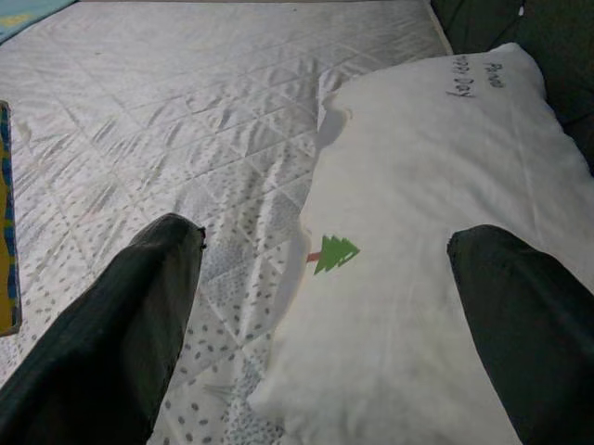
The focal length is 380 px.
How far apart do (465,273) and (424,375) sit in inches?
7.97

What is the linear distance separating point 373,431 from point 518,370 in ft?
0.795

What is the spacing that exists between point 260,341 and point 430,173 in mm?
257

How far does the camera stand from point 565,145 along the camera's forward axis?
0.392m

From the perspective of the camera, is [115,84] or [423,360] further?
[115,84]

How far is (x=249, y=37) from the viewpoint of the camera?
1.061 meters

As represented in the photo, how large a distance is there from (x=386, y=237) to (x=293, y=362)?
13.2 centimetres

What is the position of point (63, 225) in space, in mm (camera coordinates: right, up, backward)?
(-346, -7, -568)

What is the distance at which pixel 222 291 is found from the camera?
0.478m

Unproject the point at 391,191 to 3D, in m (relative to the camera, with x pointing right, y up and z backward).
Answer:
(0.091, 0.028, -0.362)

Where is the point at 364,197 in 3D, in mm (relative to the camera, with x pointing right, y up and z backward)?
(67, 23, -373)

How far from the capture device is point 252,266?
508 millimetres

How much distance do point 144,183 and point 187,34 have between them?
0.670m

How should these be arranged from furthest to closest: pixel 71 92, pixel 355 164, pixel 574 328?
pixel 71 92 > pixel 355 164 > pixel 574 328

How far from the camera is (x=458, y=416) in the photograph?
25.4 centimetres

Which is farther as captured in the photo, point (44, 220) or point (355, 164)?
point (44, 220)

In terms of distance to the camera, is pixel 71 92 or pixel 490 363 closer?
pixel 490 363

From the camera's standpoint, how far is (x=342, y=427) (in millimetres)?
293

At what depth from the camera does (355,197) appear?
37.9 centimetres

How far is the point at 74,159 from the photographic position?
26.98 inches

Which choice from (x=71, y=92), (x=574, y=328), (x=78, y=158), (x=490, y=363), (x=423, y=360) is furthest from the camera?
(x=71, y=92)

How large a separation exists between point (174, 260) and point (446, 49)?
104.4cm

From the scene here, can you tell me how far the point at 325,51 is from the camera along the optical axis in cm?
97.3
